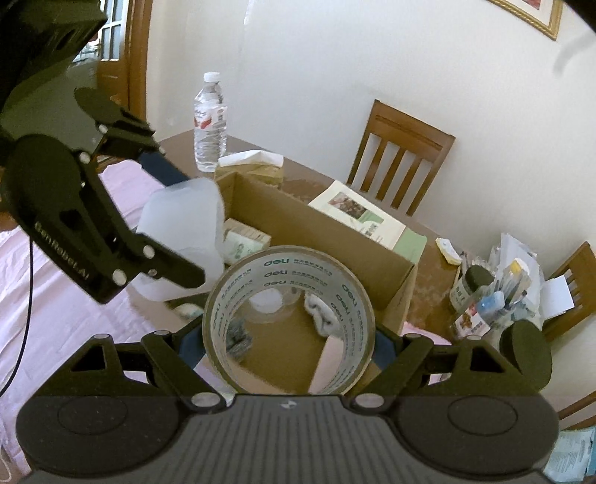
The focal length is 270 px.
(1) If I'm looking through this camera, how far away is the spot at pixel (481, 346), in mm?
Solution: 72 millimeters
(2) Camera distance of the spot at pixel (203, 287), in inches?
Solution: 6.7 inches
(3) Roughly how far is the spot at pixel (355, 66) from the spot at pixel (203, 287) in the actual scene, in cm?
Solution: 123.7 centimeters
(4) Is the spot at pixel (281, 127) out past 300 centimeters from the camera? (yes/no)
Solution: No
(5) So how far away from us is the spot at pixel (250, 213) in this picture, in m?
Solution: 0.416 meters
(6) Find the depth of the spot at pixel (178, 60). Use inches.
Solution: 55.5 inches
